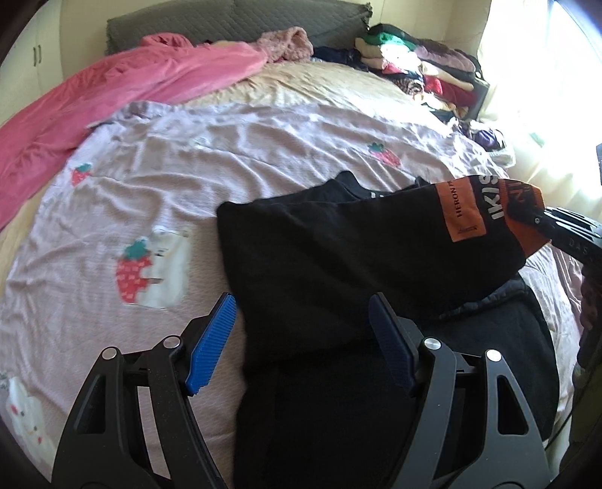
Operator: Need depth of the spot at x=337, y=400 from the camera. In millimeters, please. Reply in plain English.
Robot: The depth is 133 mm.
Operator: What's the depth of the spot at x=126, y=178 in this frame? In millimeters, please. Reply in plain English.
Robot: Roughly 267 mm from the viewpoint.
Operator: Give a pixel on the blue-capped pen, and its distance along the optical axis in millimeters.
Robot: I don't see a blue-capped pen.
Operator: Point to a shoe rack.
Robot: No shoe rack in view, so I can't say.
